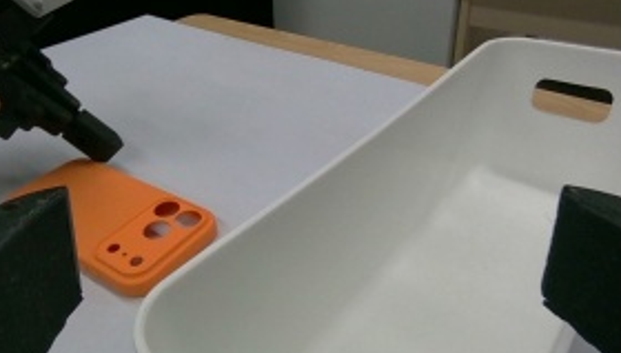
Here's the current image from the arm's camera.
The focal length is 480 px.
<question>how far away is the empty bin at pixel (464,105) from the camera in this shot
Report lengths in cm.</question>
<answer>The distance from the camera to the empty bin at pixel (464,105) is 28.8 centimeters.</answer>
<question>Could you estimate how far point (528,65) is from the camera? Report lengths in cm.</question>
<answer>Point (528,65) has a depth from the camera of 29.5 centimeters.</answer>
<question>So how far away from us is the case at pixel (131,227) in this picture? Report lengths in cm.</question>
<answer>Seen from the camera, the case at pixel (131,227) lies at a depth of 29.0 centimeters.</answer>
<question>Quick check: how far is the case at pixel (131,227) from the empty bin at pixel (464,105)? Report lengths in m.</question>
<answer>A straight line from the case at pixel (131,227) to the empty bin at pixel (464,105) would be 0.212 meters long.</answer>
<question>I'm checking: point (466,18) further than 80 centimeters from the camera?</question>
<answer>yes</answer>
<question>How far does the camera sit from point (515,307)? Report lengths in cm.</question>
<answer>From where the picture was taken, point (515,307) is about 24.9 centimeters away.</answer>
